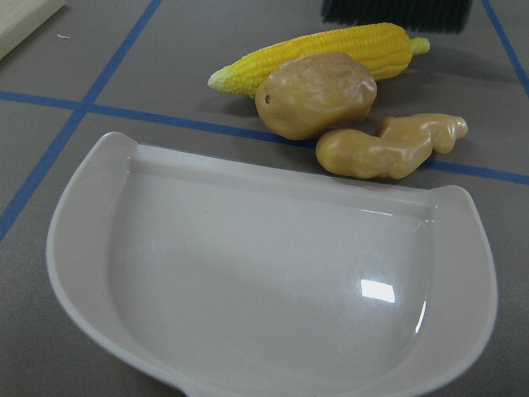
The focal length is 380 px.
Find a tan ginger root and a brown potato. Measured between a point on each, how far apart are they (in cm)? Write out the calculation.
Tan ginger root: at (405, 142), depth ≈ 27.4 cm
Brown potato: at (316, 94), depth ≈ 26.1 cm
Difference across the image ≈ 7.2 cm
Depth difference = 27.4 - 26.1 = 1.3 cm
Total distance = sqrt(difference across the image^2 + depth difference^2) = sqrt(7.2^2 + 1.3^2) = 7.3 cm
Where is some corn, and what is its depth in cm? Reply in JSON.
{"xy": [383, 47], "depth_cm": 32.5}
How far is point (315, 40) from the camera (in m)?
0.313
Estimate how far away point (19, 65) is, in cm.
33.5
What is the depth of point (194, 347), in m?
0.199
